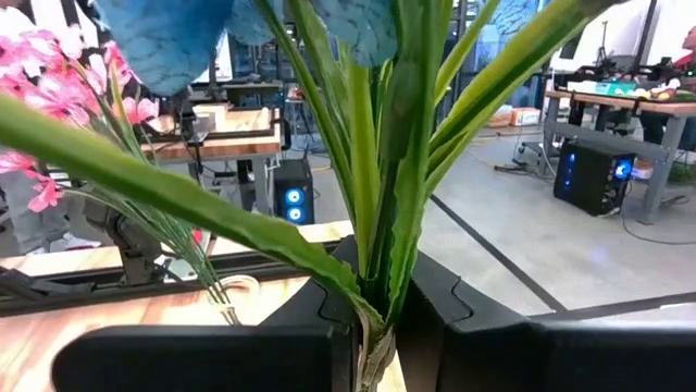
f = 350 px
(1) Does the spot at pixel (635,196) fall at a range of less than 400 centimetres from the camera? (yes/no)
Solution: Yes
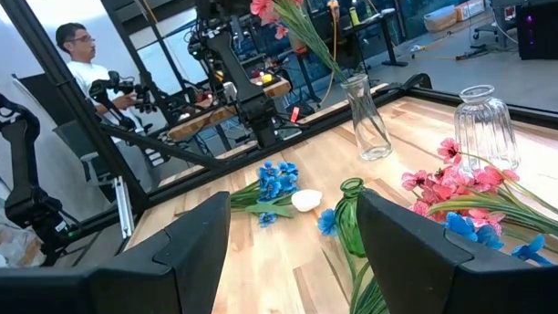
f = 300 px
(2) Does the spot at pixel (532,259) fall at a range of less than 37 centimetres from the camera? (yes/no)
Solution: Yes
